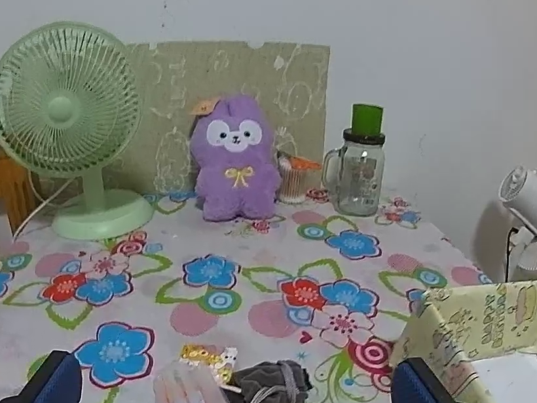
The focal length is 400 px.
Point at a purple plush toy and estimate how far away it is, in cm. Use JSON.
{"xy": [231, 144], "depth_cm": 64.5}
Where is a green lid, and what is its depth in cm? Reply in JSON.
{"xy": [366, 123], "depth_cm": 61.8}
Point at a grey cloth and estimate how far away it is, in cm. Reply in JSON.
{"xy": [271, 386], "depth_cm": 30.3}
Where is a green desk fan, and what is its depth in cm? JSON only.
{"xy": [64, 97], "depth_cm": 45.6}
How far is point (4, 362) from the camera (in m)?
0.360
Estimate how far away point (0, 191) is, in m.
0.695
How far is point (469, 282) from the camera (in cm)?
49.6
